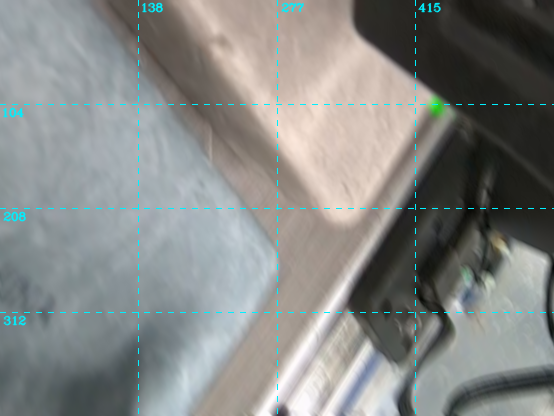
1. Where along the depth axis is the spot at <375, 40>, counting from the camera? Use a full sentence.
Seen from the camera, the spot at <375, 40> lies at a depth of 3.1 in.
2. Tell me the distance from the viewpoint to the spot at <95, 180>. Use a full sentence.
The z-distance from the camera to the spot at <95, 180> is 2.9 in.
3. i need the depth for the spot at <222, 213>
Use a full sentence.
Judging by eye, the spot at <222, 213> is 3.8 in from the camera.
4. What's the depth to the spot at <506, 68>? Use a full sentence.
The spot at <506, 68> lies at roughly 2.8 in from the camera.
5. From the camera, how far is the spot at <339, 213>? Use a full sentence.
The camera is separated from the spot at <339, 213> by 5.1 in.
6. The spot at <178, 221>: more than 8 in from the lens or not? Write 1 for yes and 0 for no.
0
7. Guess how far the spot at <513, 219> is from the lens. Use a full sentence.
Looking through the camera, the spot at <513, 219> is about 9.7 in away.
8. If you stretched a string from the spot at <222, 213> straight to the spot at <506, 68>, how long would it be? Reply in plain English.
Straight-line distance, the spot at <222, 213> to the spot at <506, 68>: 1.9 in.
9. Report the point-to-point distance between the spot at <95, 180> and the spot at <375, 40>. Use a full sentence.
Measured point to point, the spot at <95, 180> and the spot at <375, 40> are 1.7 in apart.
